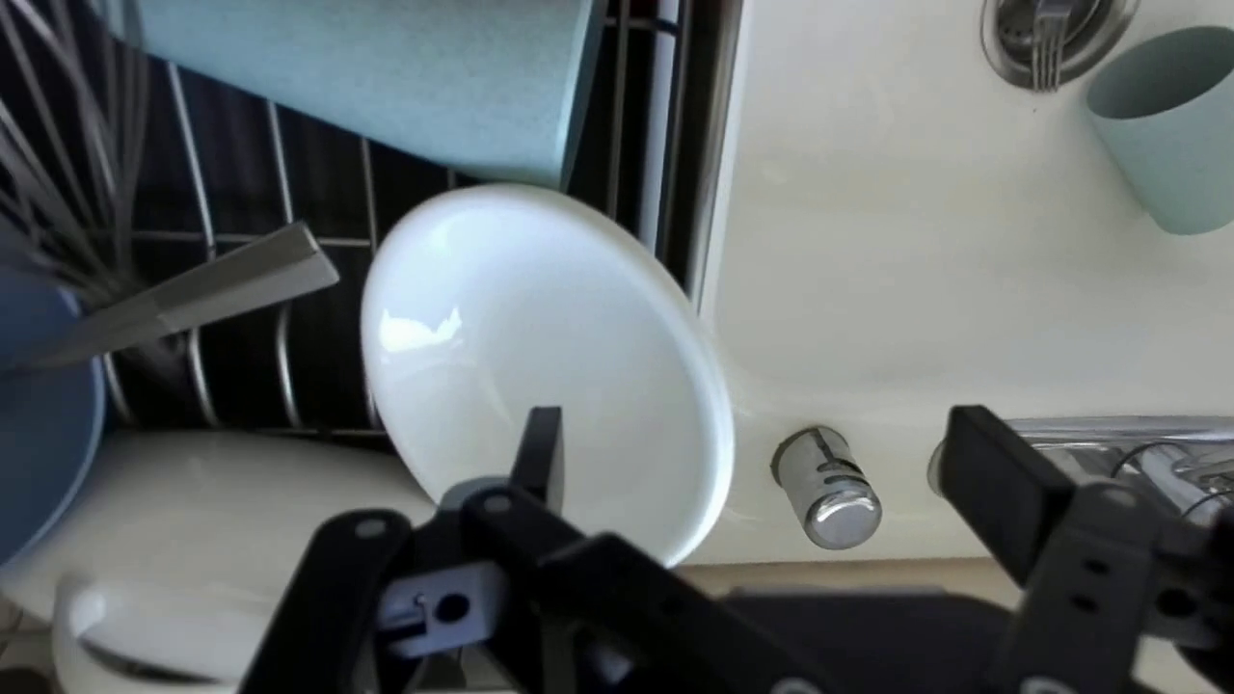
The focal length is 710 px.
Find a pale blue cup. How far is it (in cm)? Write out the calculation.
Location: (1163, 90)
Edge pixels: (1160, 36), (1160, 226)
Size in pixels = 226 - 36 = 190 px
Actual size ~ 13.3 cm
Depth = focal length * actual size / size in pixels = 710 * 13.3 / 190 = 49.7 cm
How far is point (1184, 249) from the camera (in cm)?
55.7
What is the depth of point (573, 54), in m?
0.179
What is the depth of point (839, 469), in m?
0.372
